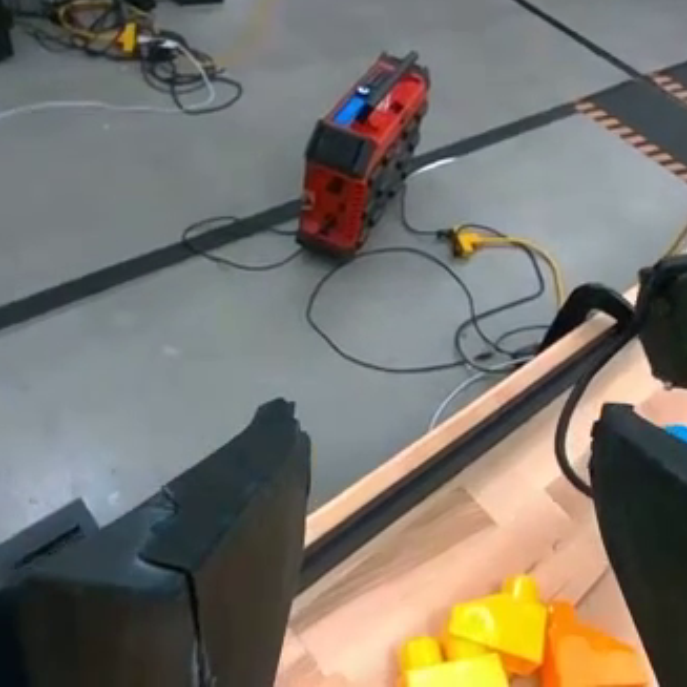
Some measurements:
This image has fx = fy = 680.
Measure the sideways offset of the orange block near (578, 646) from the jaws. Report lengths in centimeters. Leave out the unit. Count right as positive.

+11.3

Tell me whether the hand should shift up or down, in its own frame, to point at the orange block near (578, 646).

down

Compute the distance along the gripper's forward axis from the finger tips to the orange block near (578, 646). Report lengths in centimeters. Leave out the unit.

25.0

